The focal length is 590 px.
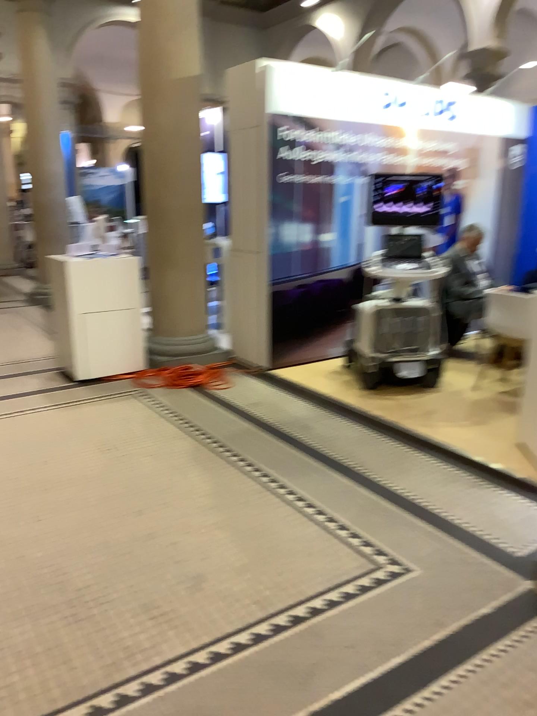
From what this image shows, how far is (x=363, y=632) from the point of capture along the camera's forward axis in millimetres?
2029

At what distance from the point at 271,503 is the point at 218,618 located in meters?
0.85

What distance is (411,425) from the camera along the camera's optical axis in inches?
153

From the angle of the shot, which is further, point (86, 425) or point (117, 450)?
point (86, 425)

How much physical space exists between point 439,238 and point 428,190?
365 mm

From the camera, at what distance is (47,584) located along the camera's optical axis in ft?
7.50

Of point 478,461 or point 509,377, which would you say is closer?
point 478,461

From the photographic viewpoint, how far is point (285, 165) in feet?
15.8

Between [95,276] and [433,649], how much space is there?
3770 millimetres

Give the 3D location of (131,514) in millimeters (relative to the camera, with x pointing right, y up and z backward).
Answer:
(-639, -774, -2795)

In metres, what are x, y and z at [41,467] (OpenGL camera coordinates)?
(-1.25, -0.65, -3.29)

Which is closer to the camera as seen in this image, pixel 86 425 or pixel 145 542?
pixel 145 542

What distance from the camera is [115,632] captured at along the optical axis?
6.67 feet

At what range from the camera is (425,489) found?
3039mm

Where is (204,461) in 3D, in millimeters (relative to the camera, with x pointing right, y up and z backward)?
(-360, -635, -3389)

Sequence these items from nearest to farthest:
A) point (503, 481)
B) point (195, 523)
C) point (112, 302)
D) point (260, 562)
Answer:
point (260, 562) < point (195, 523) < point (503, 481) < point (112, 302)

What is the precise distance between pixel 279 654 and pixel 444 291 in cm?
314

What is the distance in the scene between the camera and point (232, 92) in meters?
4.73

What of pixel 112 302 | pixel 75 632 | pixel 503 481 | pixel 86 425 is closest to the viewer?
pixel 75 632

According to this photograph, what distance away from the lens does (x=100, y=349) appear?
4.91m

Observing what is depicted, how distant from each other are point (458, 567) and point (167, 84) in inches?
169

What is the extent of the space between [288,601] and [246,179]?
11.6 ft

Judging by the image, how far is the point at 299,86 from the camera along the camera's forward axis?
4.77 m
